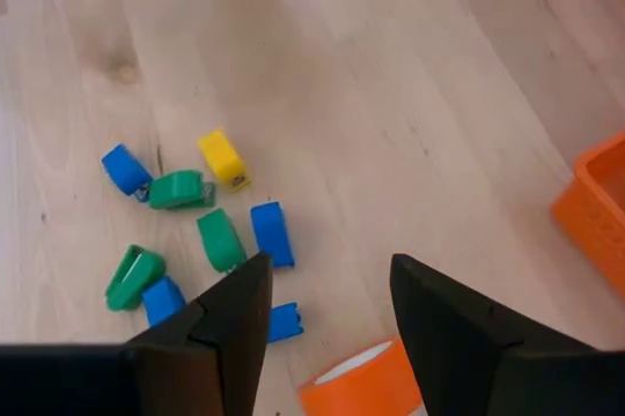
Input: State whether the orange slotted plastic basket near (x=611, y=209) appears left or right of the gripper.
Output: right
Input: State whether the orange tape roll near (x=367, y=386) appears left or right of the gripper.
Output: right
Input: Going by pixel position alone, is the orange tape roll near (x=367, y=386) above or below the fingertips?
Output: below
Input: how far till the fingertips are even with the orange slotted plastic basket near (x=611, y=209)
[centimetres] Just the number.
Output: 5
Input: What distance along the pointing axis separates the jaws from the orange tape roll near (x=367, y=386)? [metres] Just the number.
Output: 0.02
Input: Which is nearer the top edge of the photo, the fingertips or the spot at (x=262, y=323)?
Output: the fingertips
